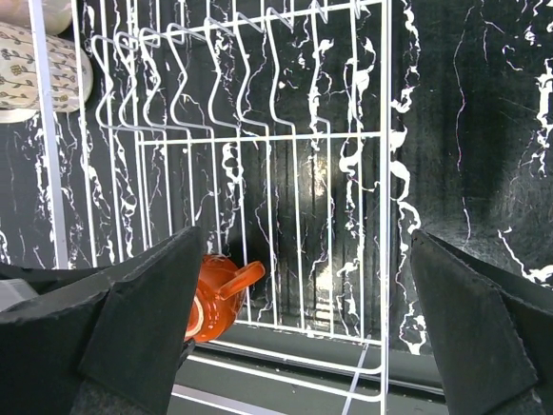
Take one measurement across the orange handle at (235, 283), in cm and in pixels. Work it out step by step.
Actual size ≈ 4.9 cm
Edge pixels: (218, 295), (263, 265)
Size in pixels = √((263 − 218)² + (295 − 265)²) = 54 px
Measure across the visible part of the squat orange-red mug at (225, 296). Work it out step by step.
Actual size ≈ 6.9 cm
Edge pixels: (217, 337), (233, 264)
Size in pixels = √((233 − 217)² + (337 − 264)²) = 75 px
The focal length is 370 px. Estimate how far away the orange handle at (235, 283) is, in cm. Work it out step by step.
Distance = focal length × actual size / size in pixels = 370 × 4.9 / 54 = 33.6 cm
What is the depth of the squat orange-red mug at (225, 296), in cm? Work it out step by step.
Distance = focal length × actual size / size in pixels = 370 × 6.9 / 75 = 34.0 cm
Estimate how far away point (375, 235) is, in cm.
34.6
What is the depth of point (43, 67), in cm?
32.8
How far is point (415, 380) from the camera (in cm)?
34.7
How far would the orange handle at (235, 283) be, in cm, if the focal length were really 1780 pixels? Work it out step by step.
Distance = focal length × actual size / size in pixels = 1780 × 4.9 / 54 = 161.5 cm
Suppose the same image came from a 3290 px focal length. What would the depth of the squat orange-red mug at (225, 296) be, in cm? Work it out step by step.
Distance = focal length × actual size / size in pixels = 3290 × 6.9 / 75 = 302.7 cm
